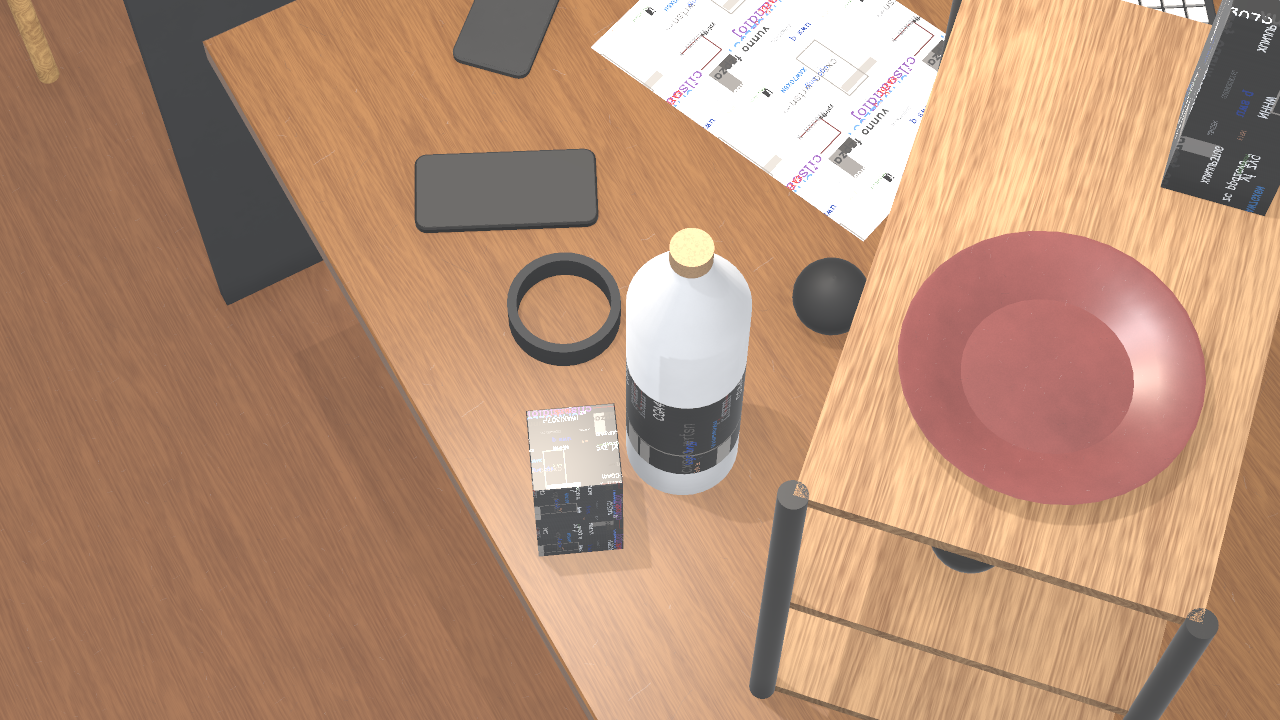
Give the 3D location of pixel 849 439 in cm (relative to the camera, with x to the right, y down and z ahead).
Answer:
(12.9, 4.9, 139.9)

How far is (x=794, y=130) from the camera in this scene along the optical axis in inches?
75.73

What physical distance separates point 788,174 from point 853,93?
0.100 metres

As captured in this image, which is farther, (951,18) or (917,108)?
(917,108)

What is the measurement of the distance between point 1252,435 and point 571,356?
0.542m

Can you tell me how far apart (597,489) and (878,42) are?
54.2cm

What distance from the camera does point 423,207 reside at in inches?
73.95

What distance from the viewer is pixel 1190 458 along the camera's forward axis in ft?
4.574

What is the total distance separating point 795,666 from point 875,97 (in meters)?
0.520

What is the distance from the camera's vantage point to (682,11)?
1.979 metres

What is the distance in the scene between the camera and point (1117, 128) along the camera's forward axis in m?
1.503

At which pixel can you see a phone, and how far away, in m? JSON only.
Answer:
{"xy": [506, 190], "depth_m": 1.886}

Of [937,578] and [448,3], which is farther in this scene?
[448,3]

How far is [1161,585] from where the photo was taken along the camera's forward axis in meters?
1.356

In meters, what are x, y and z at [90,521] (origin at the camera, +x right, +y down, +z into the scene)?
(-0.658, 0.193, 2.723)

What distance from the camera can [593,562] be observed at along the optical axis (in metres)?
1.745

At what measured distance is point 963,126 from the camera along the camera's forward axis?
59.16 inches

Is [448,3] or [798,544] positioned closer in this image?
[798,544]
